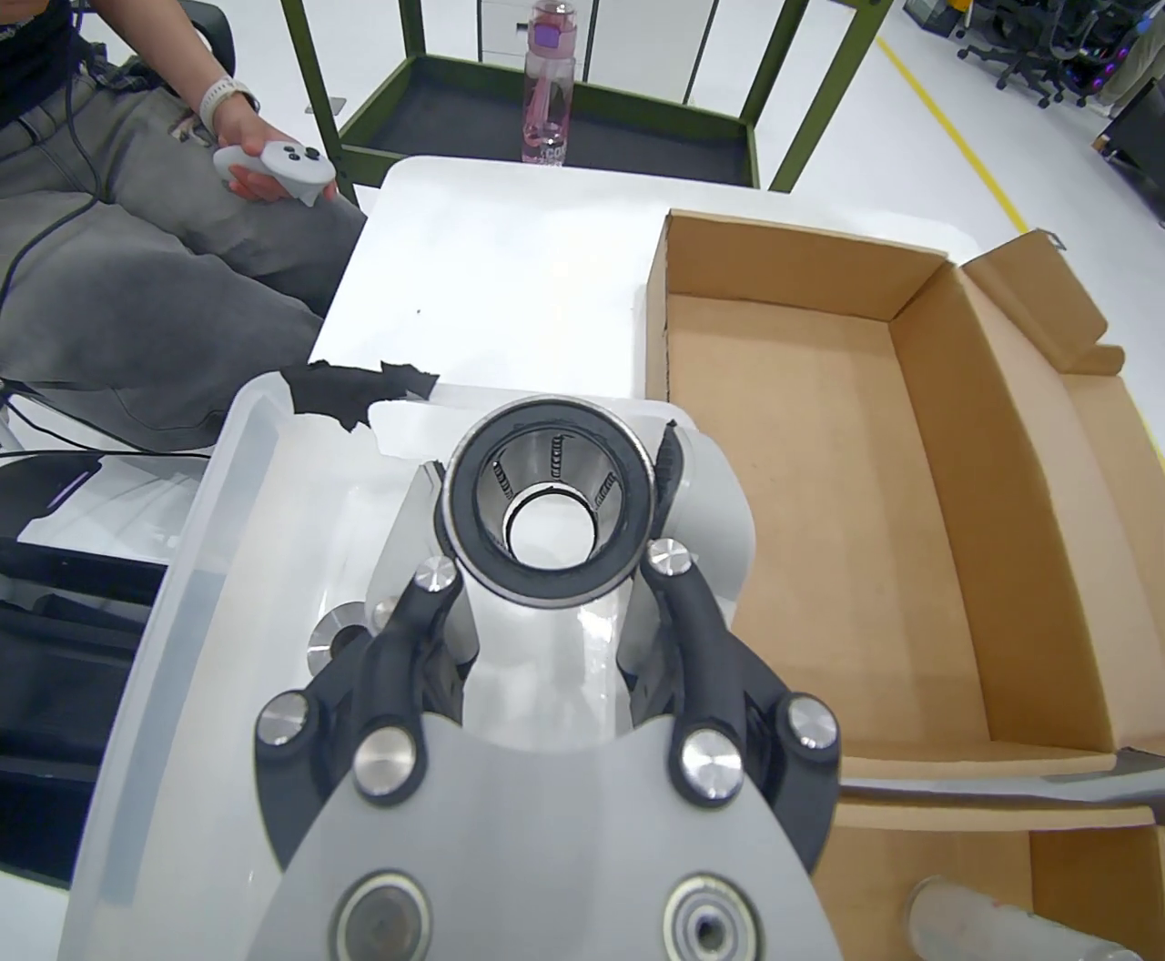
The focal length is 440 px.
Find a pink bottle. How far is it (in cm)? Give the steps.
Pixel: (543, 84)
Endpoints: (524, 81), (573, 84)
Size in the image = √((573 − 524)² + (84 − 81)²) = 49 px
Real size ≈ 7.3 cm
Depth = focal length × real size / size in the image = 440 × 7.3 / 49 = 65.6 cm
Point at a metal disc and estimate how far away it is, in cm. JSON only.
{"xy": [328, 633], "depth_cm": 18.7}
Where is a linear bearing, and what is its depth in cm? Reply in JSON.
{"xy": [547, 510], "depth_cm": 26.8}
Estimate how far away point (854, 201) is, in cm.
147.9
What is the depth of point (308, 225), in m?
0.472
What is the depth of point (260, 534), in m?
0.250
